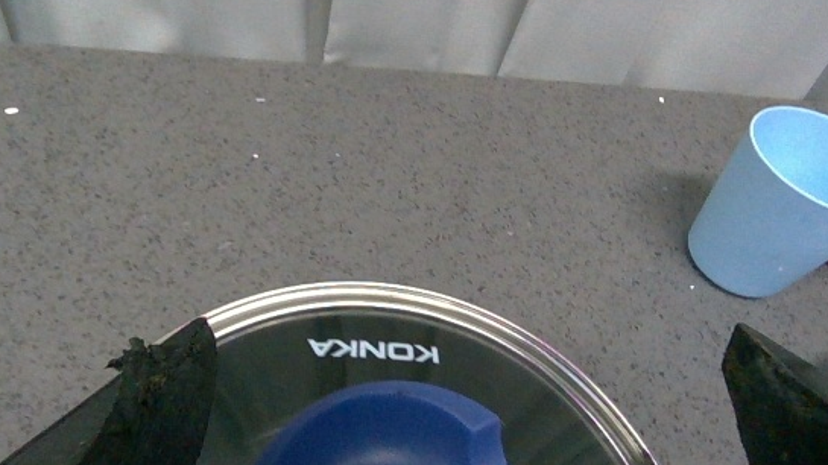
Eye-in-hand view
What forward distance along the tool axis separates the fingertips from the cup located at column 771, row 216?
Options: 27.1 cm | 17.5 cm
17.5 cm
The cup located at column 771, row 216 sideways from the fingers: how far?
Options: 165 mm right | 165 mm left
165 mm right
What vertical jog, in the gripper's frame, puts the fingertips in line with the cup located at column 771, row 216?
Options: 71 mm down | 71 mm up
71 mm down
